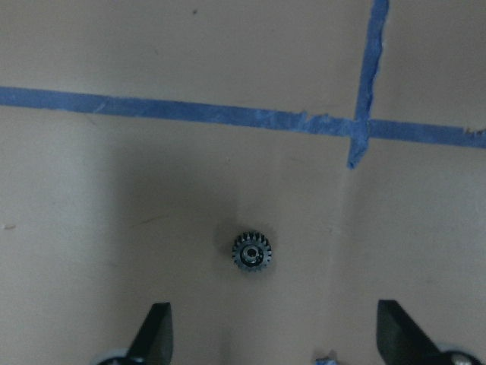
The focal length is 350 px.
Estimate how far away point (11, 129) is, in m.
0.19
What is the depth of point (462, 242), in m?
0.20
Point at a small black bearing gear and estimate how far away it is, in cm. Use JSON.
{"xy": [252, 250], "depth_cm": 19.5}
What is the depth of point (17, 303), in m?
0.21
